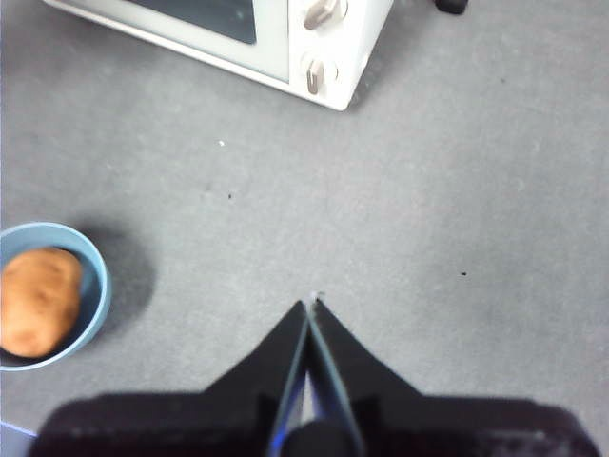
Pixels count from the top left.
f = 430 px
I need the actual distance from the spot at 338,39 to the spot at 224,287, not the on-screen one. 243 mm.
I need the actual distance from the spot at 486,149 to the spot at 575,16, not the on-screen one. 250 mm.
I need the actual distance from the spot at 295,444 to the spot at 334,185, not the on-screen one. 381 mm.
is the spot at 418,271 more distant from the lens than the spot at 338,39 Yes.
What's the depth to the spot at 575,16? 555 mm.
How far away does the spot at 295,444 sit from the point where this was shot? 81 mm.
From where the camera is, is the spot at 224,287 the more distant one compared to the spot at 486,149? No.
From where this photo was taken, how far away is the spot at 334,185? 452 mm.
